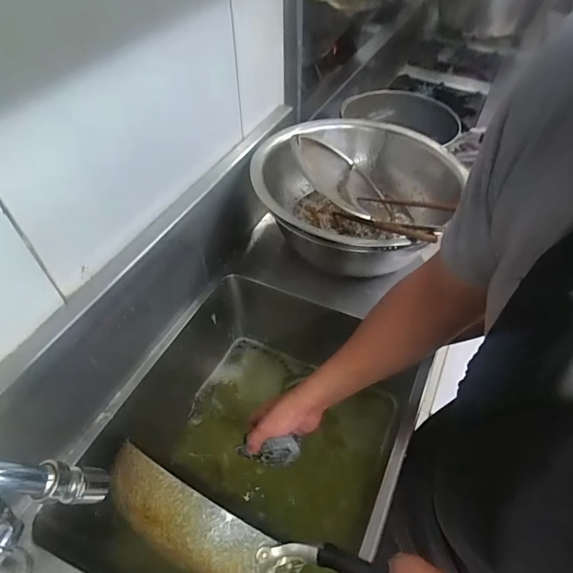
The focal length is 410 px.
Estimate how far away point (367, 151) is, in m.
0.637
